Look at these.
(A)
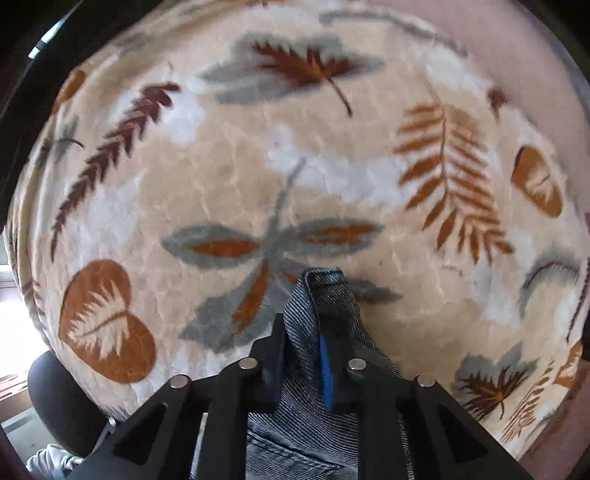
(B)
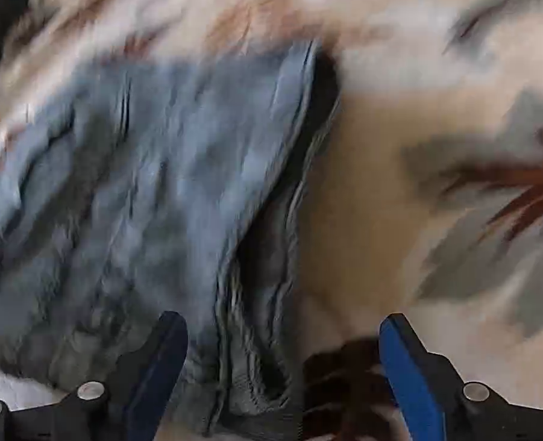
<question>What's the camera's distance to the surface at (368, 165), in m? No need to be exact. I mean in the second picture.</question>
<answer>0.19 m</answer>
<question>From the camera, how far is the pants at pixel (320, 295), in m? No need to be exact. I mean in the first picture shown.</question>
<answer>0.13 m</answer>
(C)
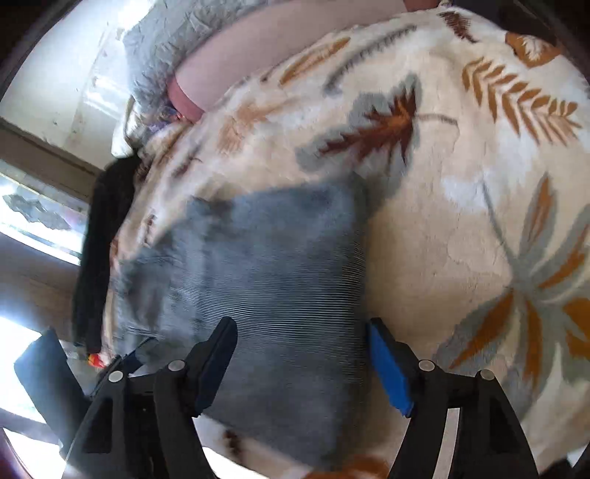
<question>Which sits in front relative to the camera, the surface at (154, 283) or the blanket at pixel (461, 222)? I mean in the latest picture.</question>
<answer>the blanket at pixel (461, 222)</answer>
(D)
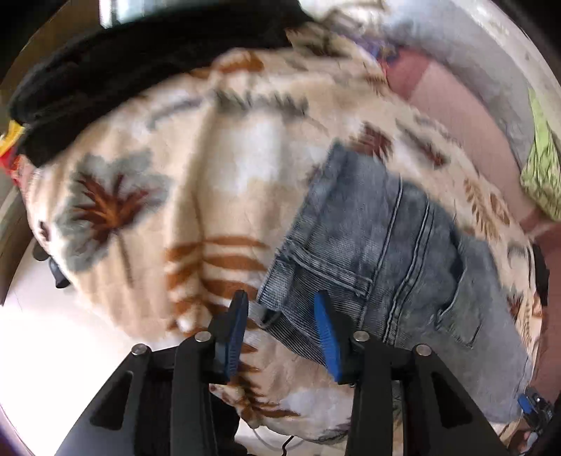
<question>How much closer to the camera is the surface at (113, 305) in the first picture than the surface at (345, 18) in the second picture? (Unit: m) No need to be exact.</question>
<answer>0.11 m</answer>
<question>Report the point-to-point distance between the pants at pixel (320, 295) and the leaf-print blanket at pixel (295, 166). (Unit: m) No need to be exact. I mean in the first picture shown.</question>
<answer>0.09 m</answer>
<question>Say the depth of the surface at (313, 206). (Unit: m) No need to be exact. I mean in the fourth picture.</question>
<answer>0.17 m</answer>
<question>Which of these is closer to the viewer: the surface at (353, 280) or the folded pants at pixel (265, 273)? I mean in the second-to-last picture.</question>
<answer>the surface at (353, 280)</answer>
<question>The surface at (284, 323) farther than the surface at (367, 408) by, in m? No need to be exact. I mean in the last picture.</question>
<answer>0.10 m</answer>
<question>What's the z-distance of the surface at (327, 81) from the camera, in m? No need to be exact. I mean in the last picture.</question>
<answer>0.24 m</answer>
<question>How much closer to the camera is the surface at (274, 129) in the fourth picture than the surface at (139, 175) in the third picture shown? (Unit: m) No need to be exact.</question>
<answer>0.42 m</answer>
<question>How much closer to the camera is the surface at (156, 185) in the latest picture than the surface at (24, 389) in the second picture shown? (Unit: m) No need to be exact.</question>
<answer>0.03 m</answer>
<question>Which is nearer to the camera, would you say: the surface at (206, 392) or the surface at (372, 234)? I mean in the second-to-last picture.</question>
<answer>the surface at (206, 392)</answer>
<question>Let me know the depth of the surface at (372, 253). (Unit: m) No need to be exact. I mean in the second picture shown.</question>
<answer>0.17 m</answer>
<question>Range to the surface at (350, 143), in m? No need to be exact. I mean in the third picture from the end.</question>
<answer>0.20 m</answer>
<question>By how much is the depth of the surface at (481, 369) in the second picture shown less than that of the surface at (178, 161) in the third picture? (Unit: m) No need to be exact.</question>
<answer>0.33 m</answer>
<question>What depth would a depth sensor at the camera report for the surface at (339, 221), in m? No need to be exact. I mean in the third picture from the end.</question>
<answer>0.18 m</answer>
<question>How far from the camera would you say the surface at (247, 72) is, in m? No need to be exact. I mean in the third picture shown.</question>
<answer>0.43 m</answer>
